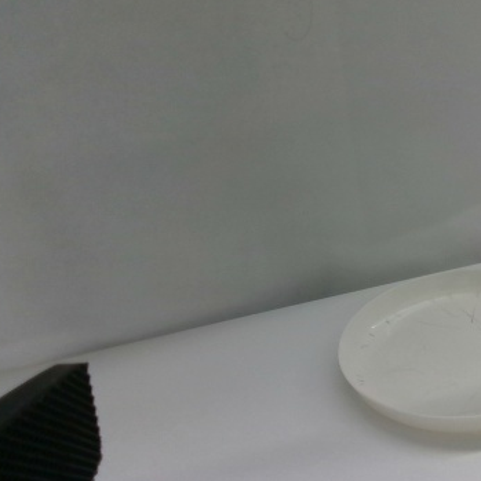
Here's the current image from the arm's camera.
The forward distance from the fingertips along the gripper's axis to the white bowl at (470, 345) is 30 cm.
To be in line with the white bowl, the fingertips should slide 10 cm to the right.
